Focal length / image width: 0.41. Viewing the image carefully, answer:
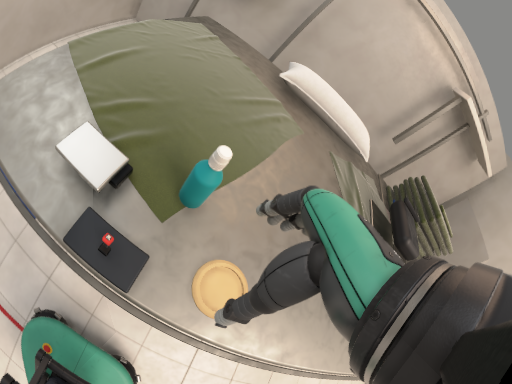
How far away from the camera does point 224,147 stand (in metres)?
0.347

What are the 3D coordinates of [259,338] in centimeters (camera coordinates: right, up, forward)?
(0.8, -35.4, 41.5)

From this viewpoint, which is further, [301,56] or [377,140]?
[377,140]

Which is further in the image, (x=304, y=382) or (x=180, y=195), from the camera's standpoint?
(x=304, y=382)

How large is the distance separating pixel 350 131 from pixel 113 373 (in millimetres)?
1718

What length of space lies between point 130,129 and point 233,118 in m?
0.363

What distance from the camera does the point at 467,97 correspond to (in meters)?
0.943

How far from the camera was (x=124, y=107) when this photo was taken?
45.2 centimetres

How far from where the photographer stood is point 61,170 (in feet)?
0.999

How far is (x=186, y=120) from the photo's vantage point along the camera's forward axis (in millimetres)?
569

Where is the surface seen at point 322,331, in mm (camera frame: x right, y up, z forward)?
(209, -439, 528)

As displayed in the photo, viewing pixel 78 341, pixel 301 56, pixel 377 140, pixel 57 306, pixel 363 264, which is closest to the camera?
pixel 363 264

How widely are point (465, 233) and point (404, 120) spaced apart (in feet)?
4.934

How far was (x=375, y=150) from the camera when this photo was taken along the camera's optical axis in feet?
6.612

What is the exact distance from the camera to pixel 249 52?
3.552ft

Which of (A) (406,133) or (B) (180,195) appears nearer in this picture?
(B) (180,195)

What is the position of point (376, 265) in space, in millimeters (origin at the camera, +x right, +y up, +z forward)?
(48, -29, 69)

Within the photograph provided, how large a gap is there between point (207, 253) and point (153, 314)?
0.601 feet

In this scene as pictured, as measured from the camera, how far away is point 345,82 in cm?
165.8

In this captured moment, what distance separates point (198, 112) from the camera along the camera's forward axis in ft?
2.008

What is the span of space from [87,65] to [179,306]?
73.1cm

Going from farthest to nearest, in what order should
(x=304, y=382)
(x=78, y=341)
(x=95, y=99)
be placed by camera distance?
(x=304, y=382) → (x=78, y=341) → (x=95, y=99)

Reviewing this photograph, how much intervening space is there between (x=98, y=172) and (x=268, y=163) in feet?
1.715
